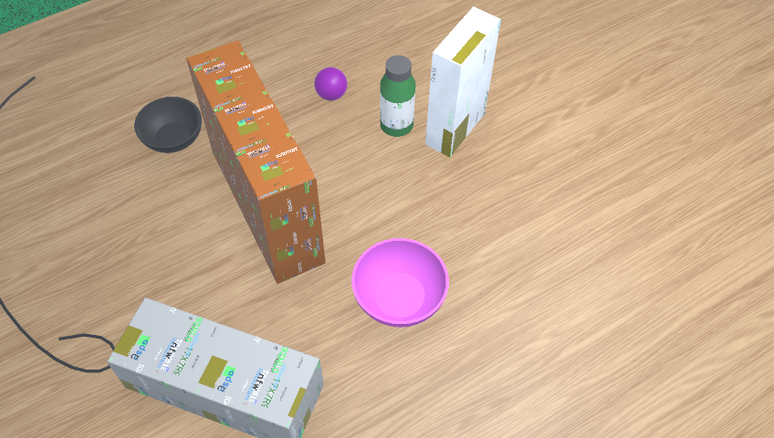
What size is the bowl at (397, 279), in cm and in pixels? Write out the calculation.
Actual size ~ 10.0 cm
Edge pixels: (367, 249), (432, 314)
Apparent size = sqrt((432 - 367)**2 + (314 - 249)**2) = 92 px
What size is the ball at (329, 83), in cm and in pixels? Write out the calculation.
Actual size ~ 4.1 cm
Edge pixels: (314, 83), (347, 83)
Apparent size = 347 - 314 = 33 px
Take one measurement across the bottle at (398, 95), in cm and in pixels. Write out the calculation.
Actual size ~ 4.1 cm
Edge pixels: (379, 94), (414, 96)
Apparent size = sqrt((414 - 379)**2 + (96 - 94)**2) = 35 px
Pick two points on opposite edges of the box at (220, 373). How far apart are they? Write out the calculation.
Actual size ~ 19.7 cm
Edge pixels: (121, 338), (313, 407)
Apparent size = sqrt((313 - 121)**2 + (407 - 338)**2) = 204 px
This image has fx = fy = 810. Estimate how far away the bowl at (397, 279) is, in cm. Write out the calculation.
Depth = focal length * actual size / apparent size = 810 * 10.0 / 92 = 88.0 cm
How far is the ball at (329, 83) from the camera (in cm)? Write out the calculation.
Depth = focal length * actual size / apparent size = 810 * 4.1 / 33 = 100.6 cm
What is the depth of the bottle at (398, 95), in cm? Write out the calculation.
Depth = focal length * actual size / apparent size = 810 * 4.1 / 35 = 94.9 cm
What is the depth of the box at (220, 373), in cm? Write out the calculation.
Depth = focal length * actual size / apparent size = 810 * 19.7 / 204 = 78.2 cm
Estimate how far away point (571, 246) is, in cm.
91.8
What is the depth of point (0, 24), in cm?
232.1
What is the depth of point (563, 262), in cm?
90.7
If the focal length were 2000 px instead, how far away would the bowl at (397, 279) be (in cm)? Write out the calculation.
Depth = focal length * actual size / apparent size = 2000 * 10.0 / 92 = 217.4 cm
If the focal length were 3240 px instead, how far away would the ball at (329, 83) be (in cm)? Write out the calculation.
Depth = focal length * actual size / apparent size = 3240 * 4.1 / 33 = 402.5 cm
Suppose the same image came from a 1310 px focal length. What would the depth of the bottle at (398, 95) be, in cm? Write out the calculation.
Depth = focal length * actual size / apparent size = 1310 * 4.1 / 35 = 153.5 cm
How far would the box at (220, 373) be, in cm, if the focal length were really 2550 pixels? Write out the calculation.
Depth = focal length * actual size / apparent size = 2550 * 19.7 / 204 = 246.2 cm
